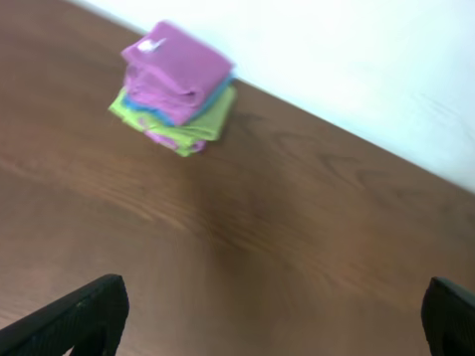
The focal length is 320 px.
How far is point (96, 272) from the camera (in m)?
0.444
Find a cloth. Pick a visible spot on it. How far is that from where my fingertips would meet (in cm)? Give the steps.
Where the fingertips would meet: at (269, 292), depth ≈ 9.5 cm
Cloth: at (177, 71), depth ≈ 47.5 cm
Ahead = object depth − fingertip depth = 47.5 − 9.5 = 38.0 cm
Right of the fingertips ≈ -14.0 cm
Down from the fingertips ≈ -19.1 cm
Distance = √(ahead² + right² + down²) = √(38.0² + (-14.0)² + (-19.1)²) = 44.8 cm
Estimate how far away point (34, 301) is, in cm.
40.5
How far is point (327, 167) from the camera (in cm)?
69.4
